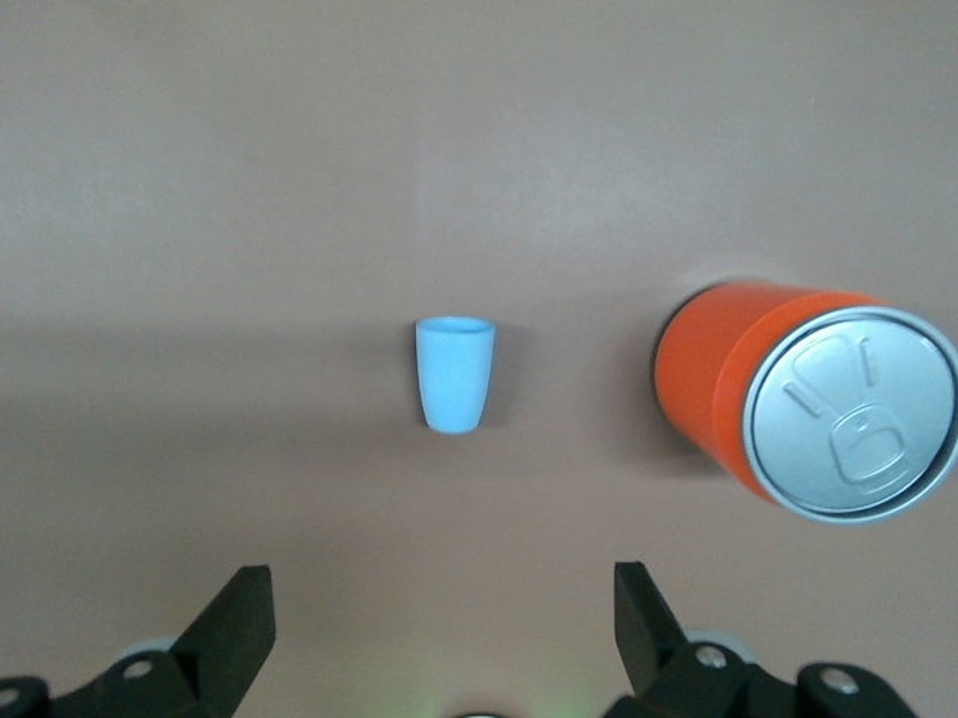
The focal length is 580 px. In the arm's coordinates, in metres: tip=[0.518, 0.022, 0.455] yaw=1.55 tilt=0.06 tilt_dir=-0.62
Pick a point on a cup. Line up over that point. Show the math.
Cup: at (454, 344)
Where the gripper would land: (482, 354)
Offset right in the picture ≈ -0.025 m
Offset up in the picture ≈ 0.010 m
Picture right, in the arm's axes = (cos(yaw), sin(yaw)) = (cos(1.55), sin(1.55)) = (0.021, 1.000)
Picture up, in the arm's axes = (-sin(yaw), cos(yaw)) = (-1.000, 0.021)
Move = offset right × picture right + offset up × picture up = -0.025 × (0.021, 1.000) + 0.010 × (-1.000, 0.021) = (-0.011, -0.025) m
Target = tip + move = (0.518, 0.022) + (-0.011, -0.025) = (0.507, -0.003) m
Distance to move = √((-0.011)² + (-0.025)²) = 0.027 m
Lined up before moving (within 0.02 m)? 0.027 ≥ 0.02, so no
